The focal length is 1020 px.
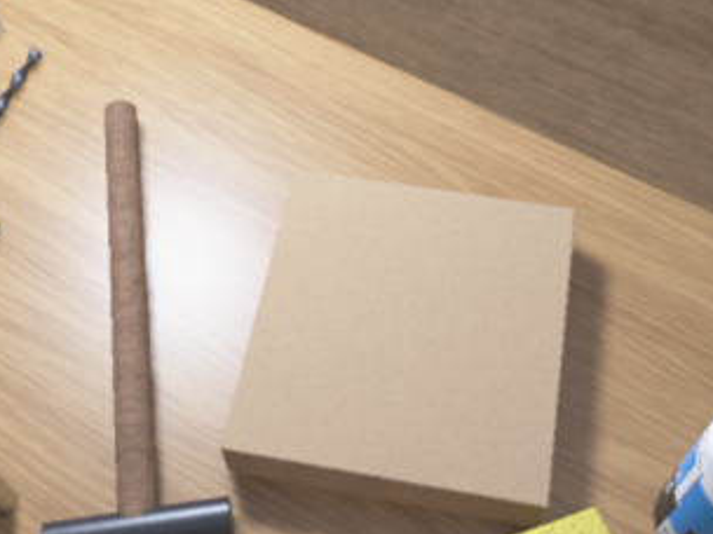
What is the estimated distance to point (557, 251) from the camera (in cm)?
66.3

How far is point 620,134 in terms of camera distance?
1.856 m

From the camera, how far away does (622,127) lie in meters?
1.864

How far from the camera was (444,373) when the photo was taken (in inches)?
24.44

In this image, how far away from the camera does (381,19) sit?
200.6 cm

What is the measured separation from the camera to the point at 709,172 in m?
1.812

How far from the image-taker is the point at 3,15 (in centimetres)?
83.1

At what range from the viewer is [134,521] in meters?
0.592
